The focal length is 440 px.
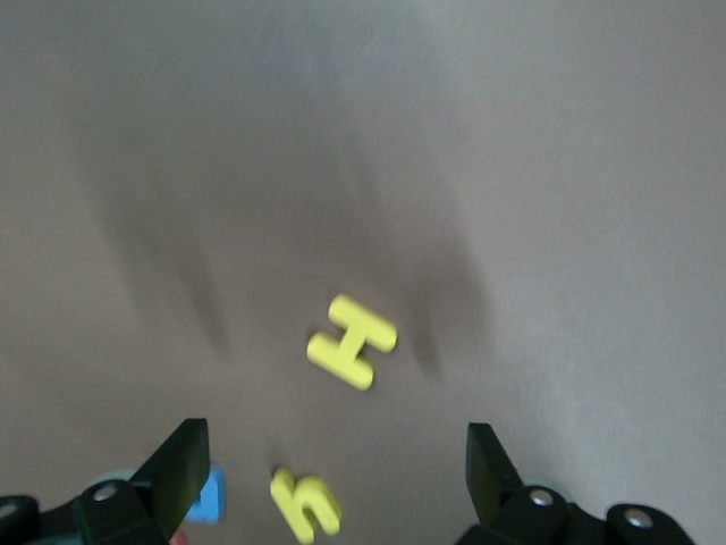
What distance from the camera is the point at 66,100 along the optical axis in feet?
0.650

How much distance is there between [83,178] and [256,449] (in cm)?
15.1

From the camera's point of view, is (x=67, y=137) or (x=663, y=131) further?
(x=67, y=137)

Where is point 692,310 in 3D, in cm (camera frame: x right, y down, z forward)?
(13.2, 1.3, 17.7)

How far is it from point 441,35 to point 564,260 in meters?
0.103

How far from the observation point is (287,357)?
0.665ft

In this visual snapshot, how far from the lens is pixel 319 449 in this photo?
0.208 metres

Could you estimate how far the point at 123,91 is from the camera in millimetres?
194

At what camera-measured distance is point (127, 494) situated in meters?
0.105

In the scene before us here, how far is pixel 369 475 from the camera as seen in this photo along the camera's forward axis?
0.207m

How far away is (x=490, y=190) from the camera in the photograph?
180 mm

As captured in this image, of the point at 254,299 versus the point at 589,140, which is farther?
the point at 254,299

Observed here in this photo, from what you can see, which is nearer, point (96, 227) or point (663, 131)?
point (663, 131)

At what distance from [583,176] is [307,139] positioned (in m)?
0.114

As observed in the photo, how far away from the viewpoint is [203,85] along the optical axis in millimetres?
189

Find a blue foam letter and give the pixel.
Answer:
[207, 496]

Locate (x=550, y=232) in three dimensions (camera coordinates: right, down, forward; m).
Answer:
(0.075, -0.018, 0.179)

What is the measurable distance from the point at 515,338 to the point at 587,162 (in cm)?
7.7
